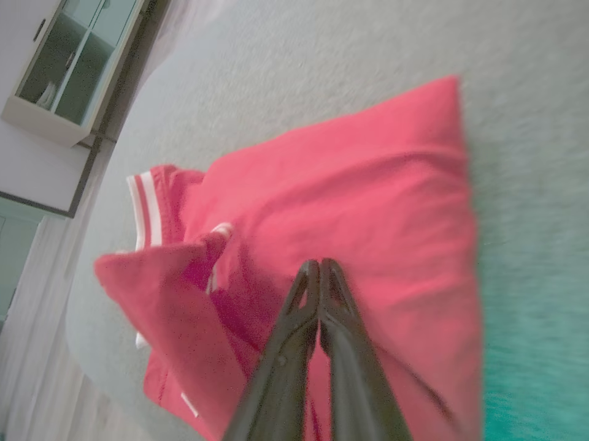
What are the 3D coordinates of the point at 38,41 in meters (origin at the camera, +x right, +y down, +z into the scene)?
(-1.338, -0.937, 1.672)

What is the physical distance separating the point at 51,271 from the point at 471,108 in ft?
7.85

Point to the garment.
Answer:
(322, 203)

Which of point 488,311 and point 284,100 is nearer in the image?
point 488,311

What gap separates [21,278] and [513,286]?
316.8 centimetres

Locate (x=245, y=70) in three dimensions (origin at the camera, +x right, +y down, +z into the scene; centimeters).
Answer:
(-4.0, -12.2, 25.7)

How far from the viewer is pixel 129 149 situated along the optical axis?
1.396 ft

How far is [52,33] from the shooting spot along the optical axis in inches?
67.95

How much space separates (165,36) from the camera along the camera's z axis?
1.94 metres

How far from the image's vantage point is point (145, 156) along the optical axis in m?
0.36

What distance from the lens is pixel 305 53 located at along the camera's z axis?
206mm

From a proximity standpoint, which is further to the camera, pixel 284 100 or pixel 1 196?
pixel 1 196

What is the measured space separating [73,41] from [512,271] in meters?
2.38

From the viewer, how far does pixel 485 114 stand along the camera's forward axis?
0.11m

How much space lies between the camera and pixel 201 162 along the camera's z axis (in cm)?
25.8

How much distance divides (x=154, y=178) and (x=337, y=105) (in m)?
0.12

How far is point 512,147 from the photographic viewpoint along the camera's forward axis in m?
0.10

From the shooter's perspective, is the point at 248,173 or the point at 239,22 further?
the point at 239,22
